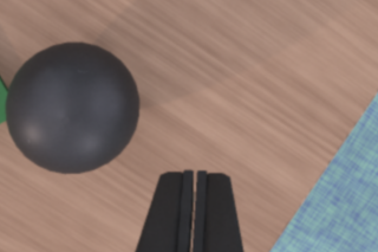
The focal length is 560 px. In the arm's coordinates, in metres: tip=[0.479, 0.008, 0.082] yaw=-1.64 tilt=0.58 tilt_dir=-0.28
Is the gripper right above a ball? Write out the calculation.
Ball: pixel (72, 108)
Going straight down, the gripper lands at: (166, 83)
Offset right in the image ≈ -0.043 m
Offset up in the image ≈ -0.002 m
Image right, in the arm's axes = (cos(yaw), sin(yaw)) = (cos(-1.64), sin(-1.64)) = (-0.069, -0.998)
Image up, in the arm's axes = (-sin(yaw), cos(yaw)) = (0.998, -0.069)
Move = offset right × image right + offset up × image up = -0.043 × (-0.069, -0.998) + (-0.002) × (0.998, -0.069) = (0.001, 0.043) m
Target = tip + move = (0.479, 0.008) + (0.001, 0.043) = (0.480, 0.051) m
Length of the move = √(0.001² + 0.043²) = 0.043 m
Lined up (within 0.02 m)? 0.043 ≥ 0.02, so no
